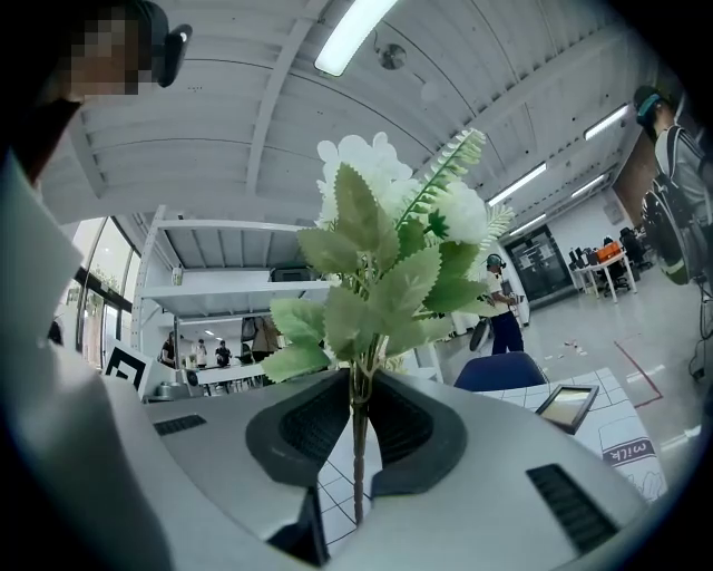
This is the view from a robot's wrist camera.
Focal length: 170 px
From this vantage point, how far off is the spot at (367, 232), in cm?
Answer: 9
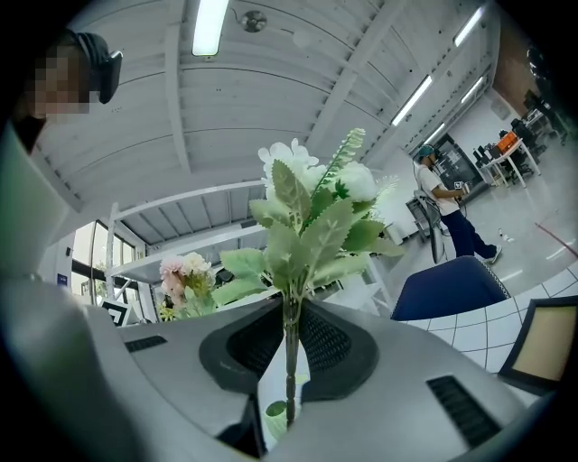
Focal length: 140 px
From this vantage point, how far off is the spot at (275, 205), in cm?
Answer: 11
